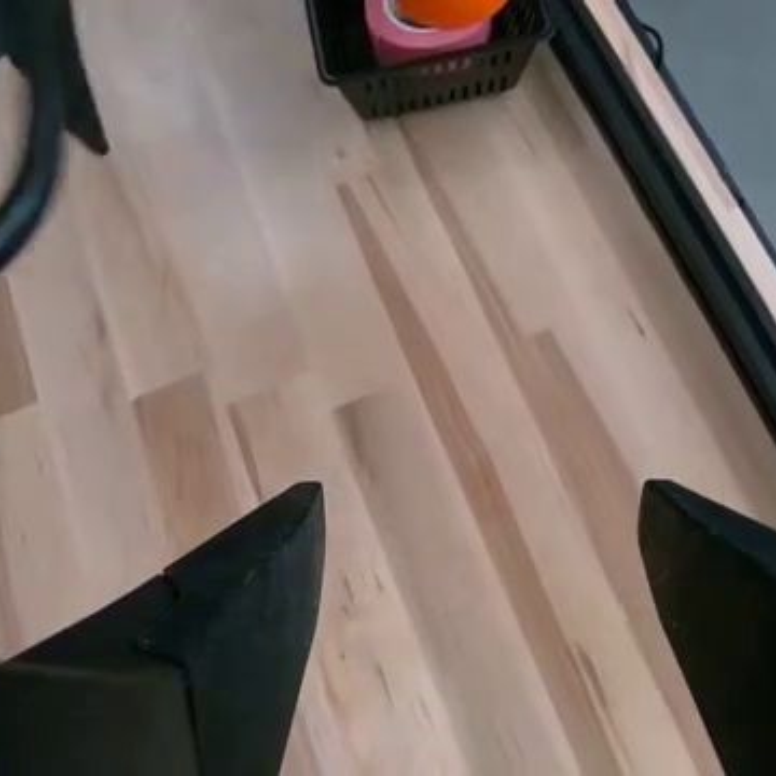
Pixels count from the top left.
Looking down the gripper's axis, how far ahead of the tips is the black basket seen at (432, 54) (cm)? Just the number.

27.0

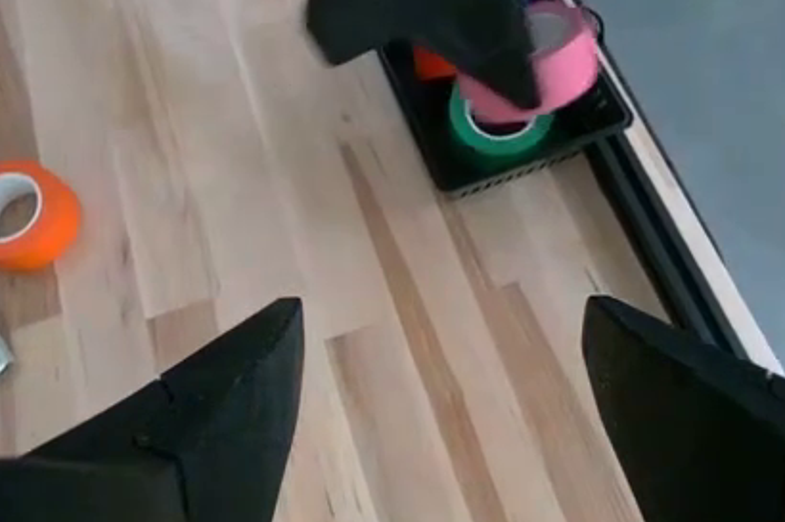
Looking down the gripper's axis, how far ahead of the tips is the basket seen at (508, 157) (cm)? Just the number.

24.6

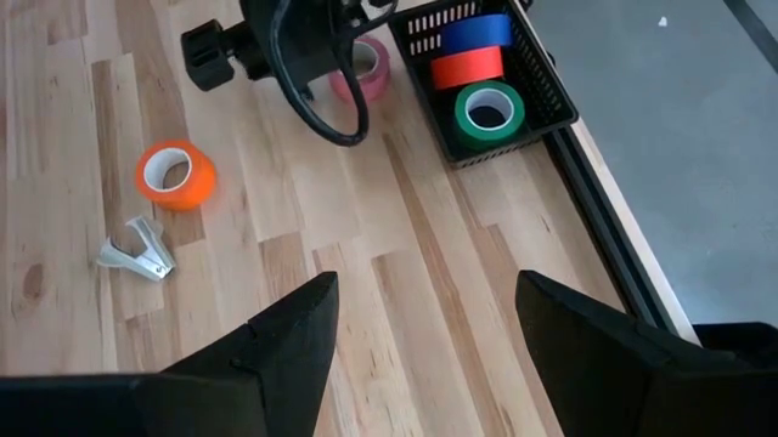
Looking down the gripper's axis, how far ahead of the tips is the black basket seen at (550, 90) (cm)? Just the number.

25.1

